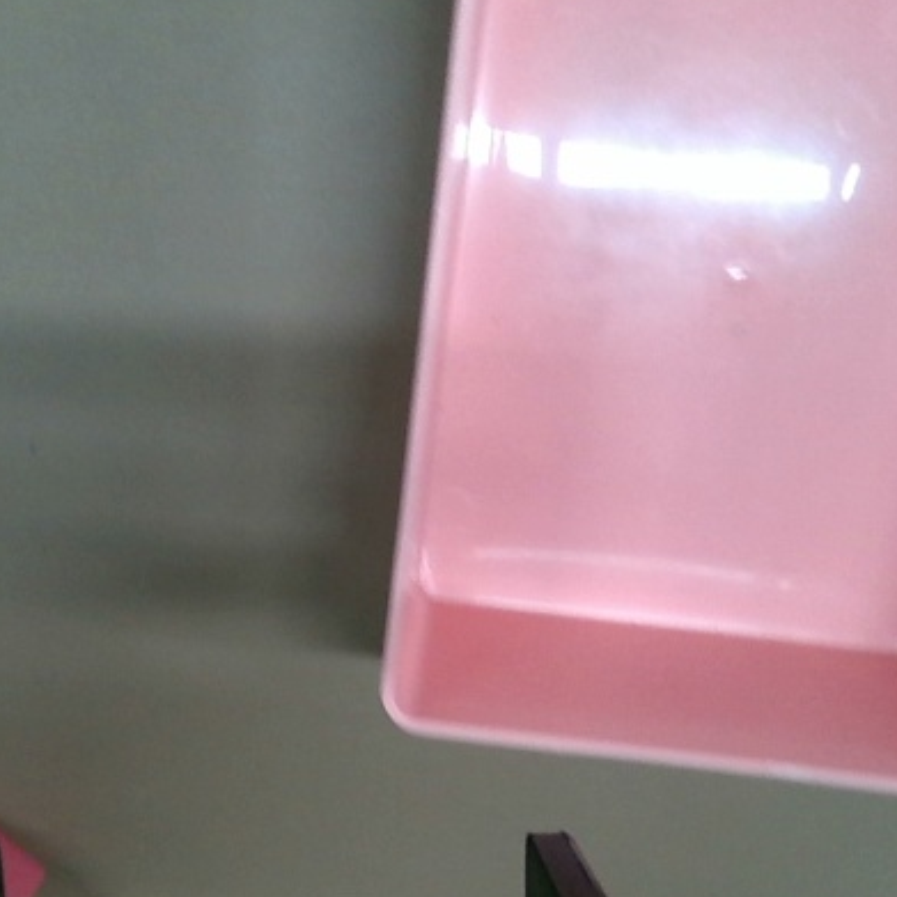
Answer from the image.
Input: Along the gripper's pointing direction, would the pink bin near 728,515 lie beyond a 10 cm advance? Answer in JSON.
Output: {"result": true}
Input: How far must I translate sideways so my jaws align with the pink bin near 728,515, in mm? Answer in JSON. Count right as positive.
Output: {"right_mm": 182}
